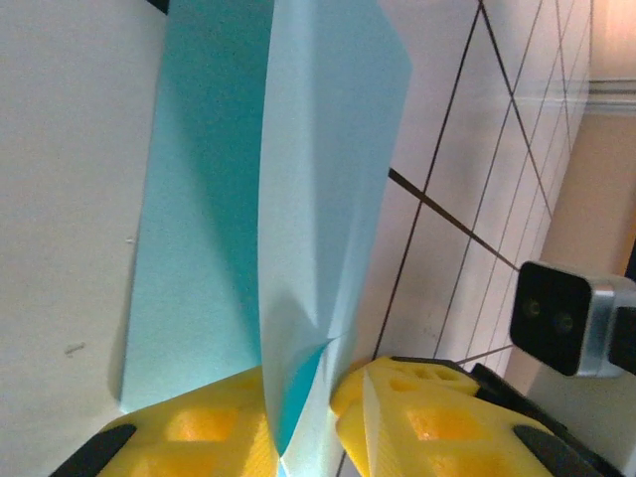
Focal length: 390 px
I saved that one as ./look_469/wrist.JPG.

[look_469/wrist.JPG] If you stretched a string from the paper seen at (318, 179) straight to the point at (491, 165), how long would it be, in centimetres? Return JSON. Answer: {"result_cm": 19.5}
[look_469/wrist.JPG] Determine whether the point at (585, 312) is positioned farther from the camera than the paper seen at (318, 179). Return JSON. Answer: {"result": true}
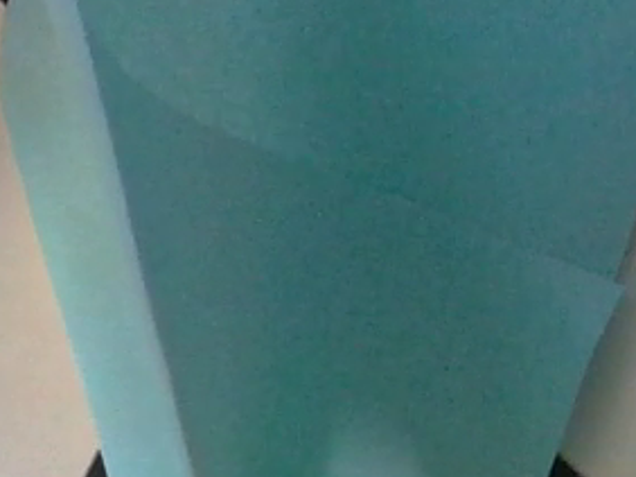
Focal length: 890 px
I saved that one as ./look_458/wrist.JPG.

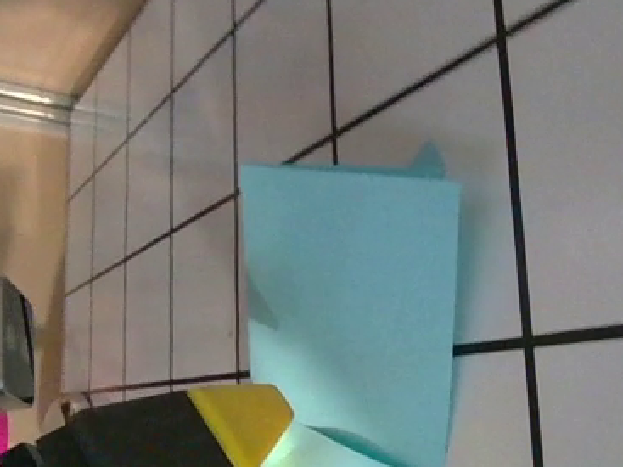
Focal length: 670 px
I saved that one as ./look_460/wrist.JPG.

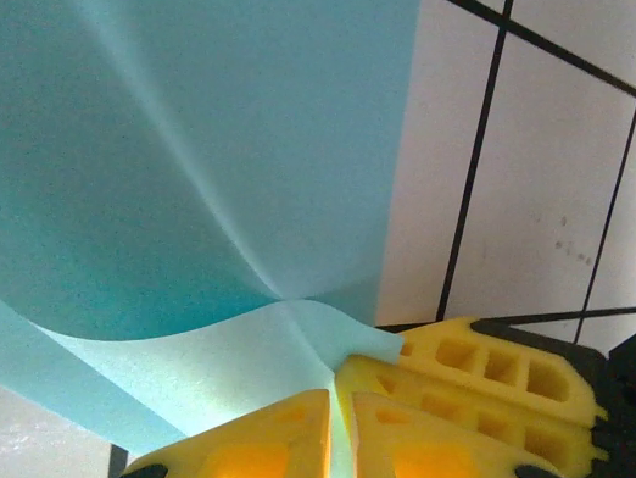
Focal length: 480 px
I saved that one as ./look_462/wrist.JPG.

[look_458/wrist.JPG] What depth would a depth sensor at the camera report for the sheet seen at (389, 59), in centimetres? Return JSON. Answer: {"result_cm": 9.6}
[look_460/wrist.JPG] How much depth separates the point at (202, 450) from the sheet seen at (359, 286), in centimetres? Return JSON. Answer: {"result_cm": 3.6}
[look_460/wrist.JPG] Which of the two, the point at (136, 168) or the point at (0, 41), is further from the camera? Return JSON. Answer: {"result": "point at (0, 41)"}
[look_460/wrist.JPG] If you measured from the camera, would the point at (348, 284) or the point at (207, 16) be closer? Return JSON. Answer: {"result": "point at (348, 284)"}
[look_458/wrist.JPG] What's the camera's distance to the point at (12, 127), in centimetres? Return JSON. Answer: {"result_cm": 13.3}
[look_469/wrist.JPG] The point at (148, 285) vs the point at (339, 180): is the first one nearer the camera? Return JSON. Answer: {"result": true}
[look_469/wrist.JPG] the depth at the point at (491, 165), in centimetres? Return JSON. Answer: {"result_cm": 27.1}
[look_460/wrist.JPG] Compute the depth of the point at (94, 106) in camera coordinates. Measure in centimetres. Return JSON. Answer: {"result_cm": 67.9}
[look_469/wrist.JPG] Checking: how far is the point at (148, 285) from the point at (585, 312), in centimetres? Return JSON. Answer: {"result_cm": 15.5}
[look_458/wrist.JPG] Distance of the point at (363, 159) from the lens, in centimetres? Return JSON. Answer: {"result_cm": 9.8}
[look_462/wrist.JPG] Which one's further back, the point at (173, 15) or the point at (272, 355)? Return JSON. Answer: {"result": "point at (272, 355)"}
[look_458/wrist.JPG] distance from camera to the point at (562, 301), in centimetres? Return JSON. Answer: {"result_cm": 8.6}
